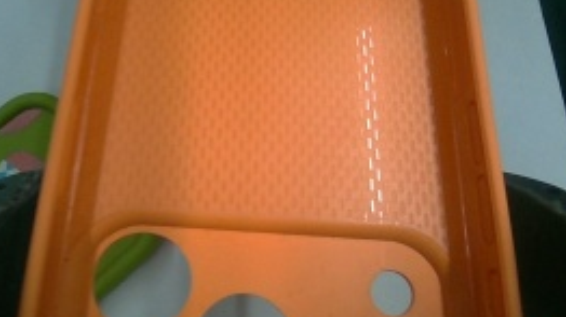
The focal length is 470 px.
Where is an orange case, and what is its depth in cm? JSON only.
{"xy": [275, 136], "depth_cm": 9.6}
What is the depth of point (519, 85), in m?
0.192
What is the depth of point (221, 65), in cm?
10.1
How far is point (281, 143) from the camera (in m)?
0.095
